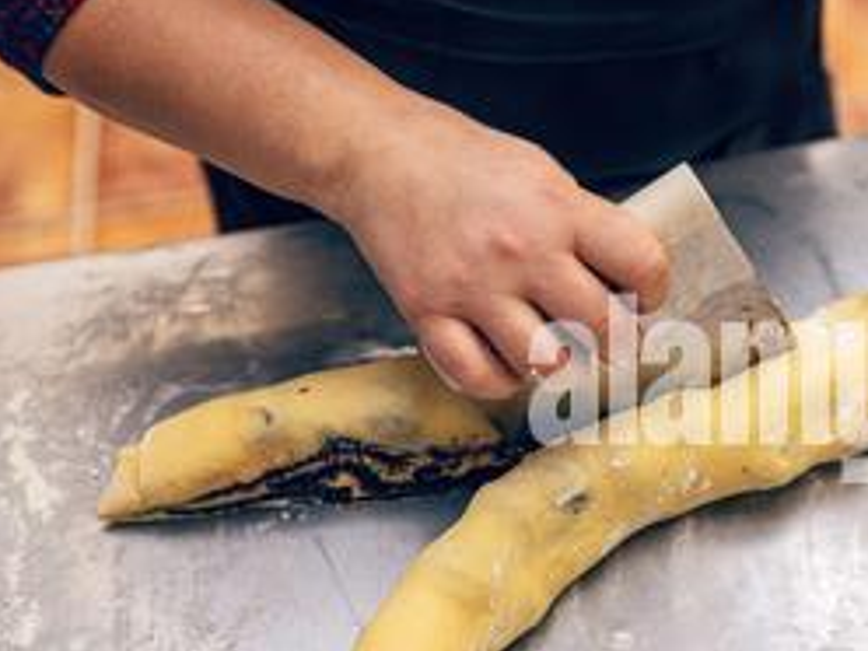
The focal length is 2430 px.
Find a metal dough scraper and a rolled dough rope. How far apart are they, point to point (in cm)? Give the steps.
Metal dough scraper: at (691, 299), depth: about 94.8 cm
Rolled dough rope: at (575, 537), depth: about 94.1 cm
Gap in the image plane: about 10.3 cm
Depth gap = 94.8 - 94.1 = 0.7 cm
Distance = sqrt(gap in the image plane^2 + depth gap^2) = sqrt(10.3^2 + 0.7^2) = 10.3 cm
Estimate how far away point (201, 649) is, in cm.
92.1
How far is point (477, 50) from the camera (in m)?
1.051
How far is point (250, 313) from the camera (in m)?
1.048
